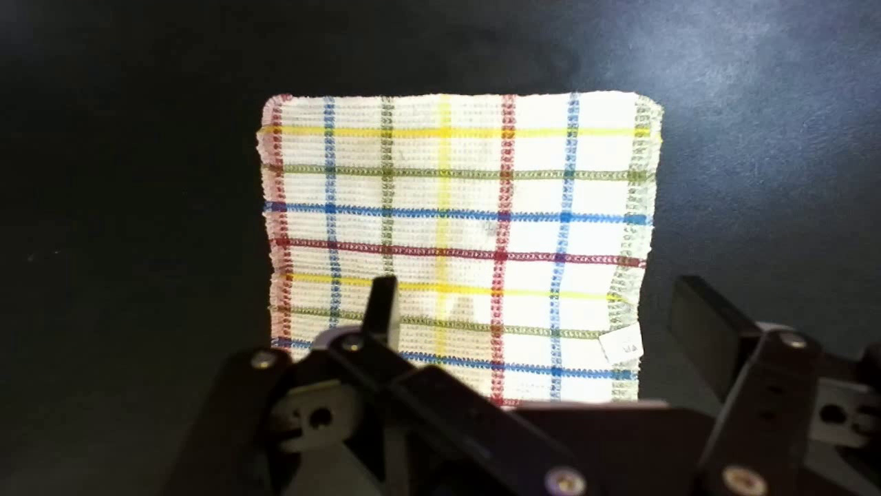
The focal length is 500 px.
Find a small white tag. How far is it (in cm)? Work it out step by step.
Position in the image: (623, 344)
Endpoints: (602, 352), (641, 341)
Span in pixels = sqrt((641 - 602)**2 + (352 - 341)**2) = 41 px
Physical span ~ 2.7 cm
Depth = focal length * physical span / span in pixels = 500 * 2.7 / 41 = 32.9 cm
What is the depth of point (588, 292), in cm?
36.1
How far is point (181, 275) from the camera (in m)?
0.42
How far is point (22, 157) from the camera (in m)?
0.42
